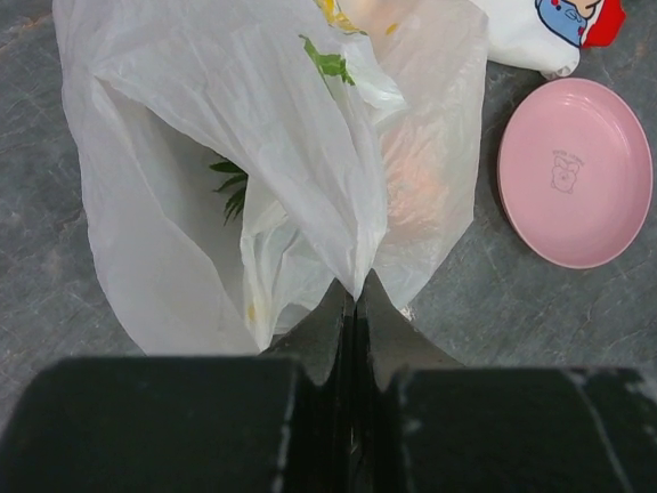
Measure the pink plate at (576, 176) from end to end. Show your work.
Physical span ≈ 19.8 cm
Edge pixels: (575, 79), (575, 267)
Span in pixels = 267 − 79 = 188 px
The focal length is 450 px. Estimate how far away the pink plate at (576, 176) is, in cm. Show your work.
Depth = focal length × physical span / span in pixels = 450 × 19.8 / 188 = 47.4 cm
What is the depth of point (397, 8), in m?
0.345
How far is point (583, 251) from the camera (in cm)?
48.1
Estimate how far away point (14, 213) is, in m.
0.340
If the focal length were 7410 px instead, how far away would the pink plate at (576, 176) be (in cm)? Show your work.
Depth = focal length × physical span / span in pixels = 7410 × 19.8 / 188 = 780.4 cm
